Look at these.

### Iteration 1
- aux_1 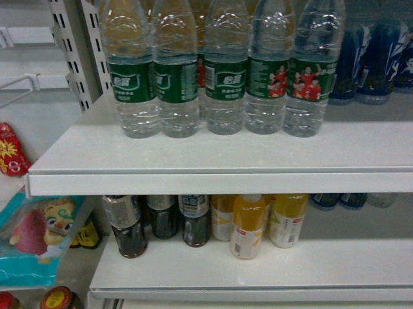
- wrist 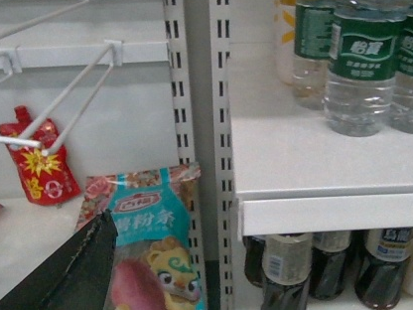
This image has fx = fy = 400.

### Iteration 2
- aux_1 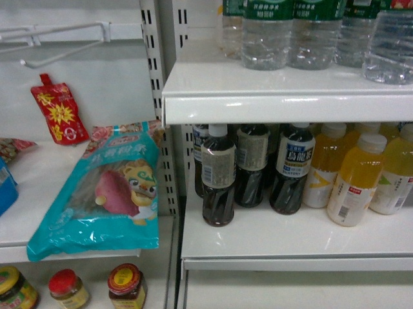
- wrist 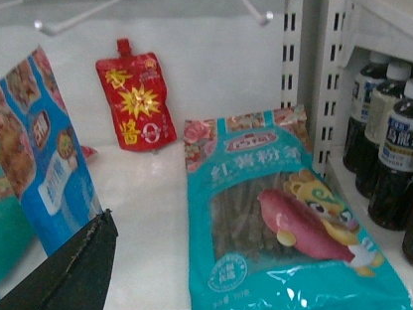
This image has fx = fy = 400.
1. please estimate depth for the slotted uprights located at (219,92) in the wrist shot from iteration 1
65.1 centimetres
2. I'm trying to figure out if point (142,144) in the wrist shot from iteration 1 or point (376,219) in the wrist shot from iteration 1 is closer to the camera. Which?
point (376,219) in the wrist shot from iteration 1
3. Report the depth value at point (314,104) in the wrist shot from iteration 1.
44.5 centimetres
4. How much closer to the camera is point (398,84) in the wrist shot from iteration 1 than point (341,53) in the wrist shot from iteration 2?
23.3 centimetres
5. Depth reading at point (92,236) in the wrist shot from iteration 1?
8.9 centimetres
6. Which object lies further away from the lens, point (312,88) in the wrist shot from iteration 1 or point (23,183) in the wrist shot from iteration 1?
point (23,183) in the wrist shot from iteration 1
